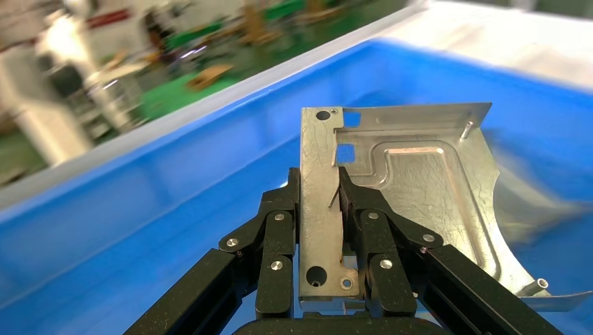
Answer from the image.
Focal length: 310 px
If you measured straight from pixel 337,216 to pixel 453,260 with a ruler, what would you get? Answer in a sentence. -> As the crow flies, pixel 337,216 to pixel 453,260 is 0.058 metres.
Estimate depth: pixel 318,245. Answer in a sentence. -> The depth at pixel 318,245 is 0.136 metres.
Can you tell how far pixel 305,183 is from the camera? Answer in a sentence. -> Relative to the camera, pixel 305,183 sits at a depth of 0.158 metres.
